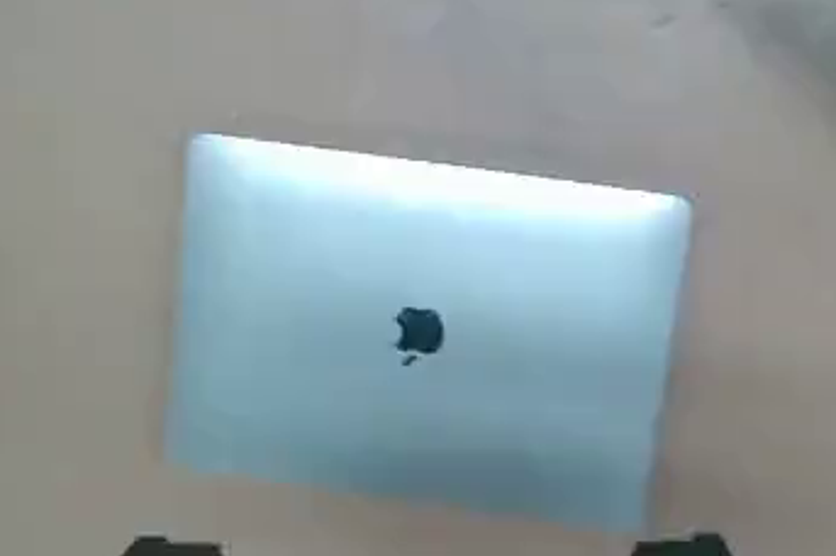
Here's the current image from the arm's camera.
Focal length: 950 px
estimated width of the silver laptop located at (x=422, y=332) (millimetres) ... 208
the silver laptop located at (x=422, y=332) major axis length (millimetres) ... 307
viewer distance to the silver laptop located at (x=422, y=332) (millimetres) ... 576
